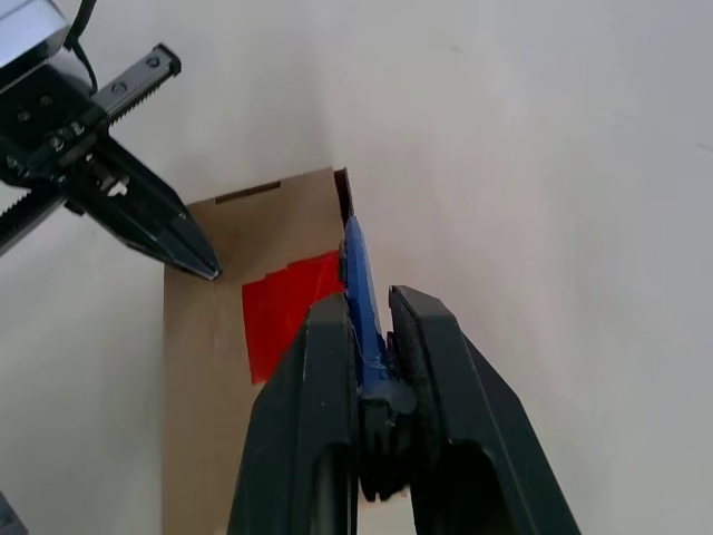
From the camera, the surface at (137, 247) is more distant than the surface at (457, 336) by 4.5 inches.
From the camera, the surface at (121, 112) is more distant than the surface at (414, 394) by 4.5 inches.
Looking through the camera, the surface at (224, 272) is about 7.4 inches away.
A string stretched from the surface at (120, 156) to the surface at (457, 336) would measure 6.8 inches.
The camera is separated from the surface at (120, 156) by 7.3 inches.
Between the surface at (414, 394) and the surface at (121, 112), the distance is 6.9 inches.
